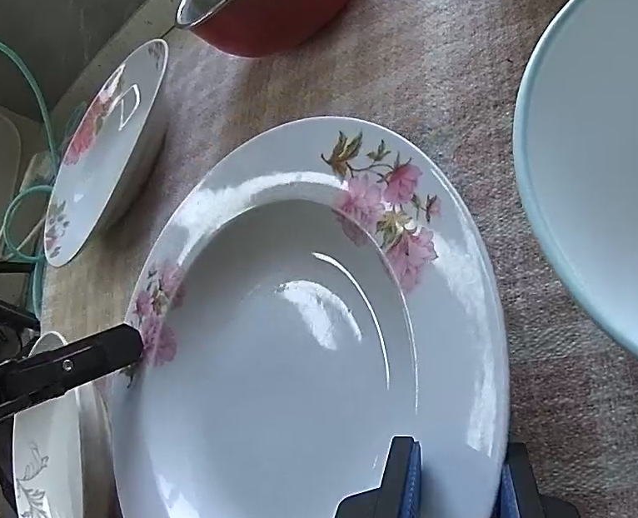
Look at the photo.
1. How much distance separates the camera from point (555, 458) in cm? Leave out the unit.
12.0
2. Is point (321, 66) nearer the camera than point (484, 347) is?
Nope.
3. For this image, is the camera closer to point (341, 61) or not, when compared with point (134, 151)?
Yep.
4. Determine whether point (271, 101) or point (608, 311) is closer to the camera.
point (608, 311)
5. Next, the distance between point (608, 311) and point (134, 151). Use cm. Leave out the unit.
28.3
